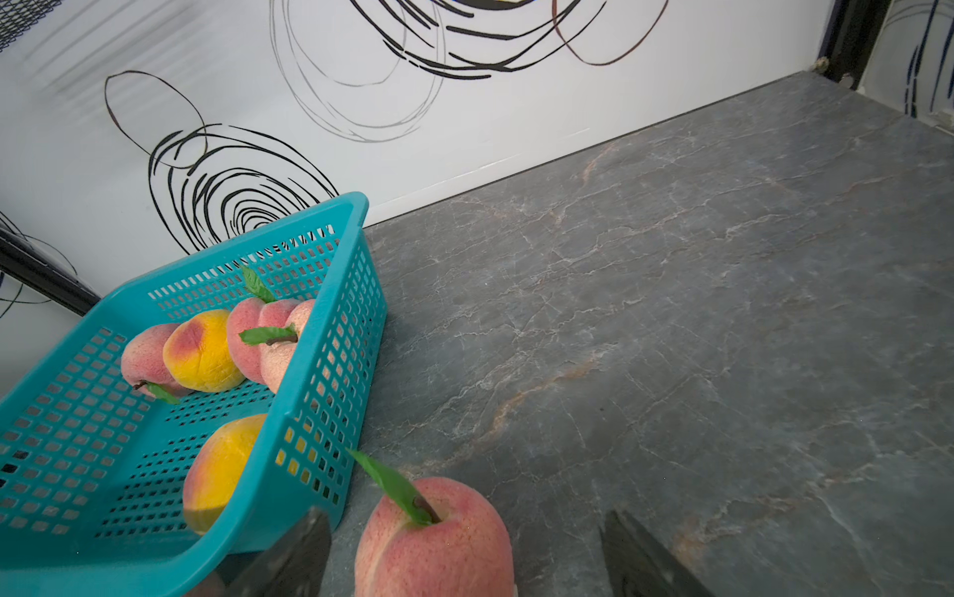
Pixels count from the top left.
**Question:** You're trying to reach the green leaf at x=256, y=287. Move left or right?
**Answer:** Left.

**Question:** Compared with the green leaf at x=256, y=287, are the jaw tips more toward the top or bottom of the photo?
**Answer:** Bottom.

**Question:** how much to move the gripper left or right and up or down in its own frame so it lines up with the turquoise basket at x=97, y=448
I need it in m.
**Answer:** Left by 0.369 m, down by 0.186 m.

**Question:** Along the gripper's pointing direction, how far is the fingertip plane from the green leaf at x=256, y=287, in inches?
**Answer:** 8.6 in.

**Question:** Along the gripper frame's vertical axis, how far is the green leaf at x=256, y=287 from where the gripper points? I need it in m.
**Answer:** Down by 0.044 m.

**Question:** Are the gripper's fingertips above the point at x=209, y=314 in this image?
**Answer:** No.

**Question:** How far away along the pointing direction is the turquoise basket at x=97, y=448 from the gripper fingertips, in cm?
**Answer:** 16.7 cm.

